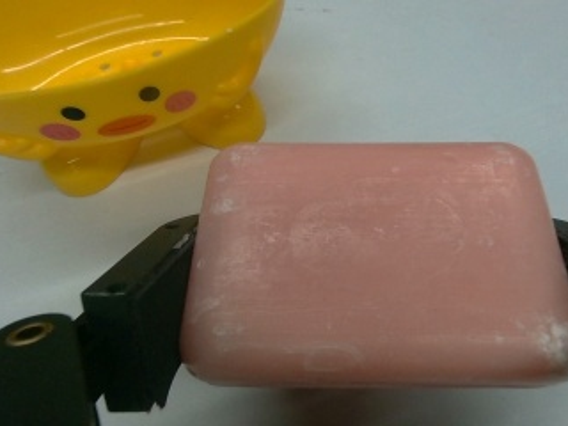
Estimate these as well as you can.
<question>Seen from the wrist camera, is moving the yellow dish seen at (77, 102) toward the pink soap bar seen at (380, 277) a move to the right or to the left?
Options: right | left</question>
<answer>right</answer>
<question>The pink soap bar seen at (380, 277) is fixed. To meet it, should the yellow dish seen at (77, 102) go farther from the camera or closer to the camera? Reply with one of those two words.
Options: farther | closer</question>
<answer>closer</answer>
<question>With respect to the picture, does the yellow dish seen at (77, 102) head down or up to reach the pink soap bar seen at (380, 277)?
Options: up | down</question>
<answer>down</answer>
<question>Is the pink soap bar seen at (380, 277) less wide than 71mm?
Options: Yes | No</question>
<answer>Yes</answer>
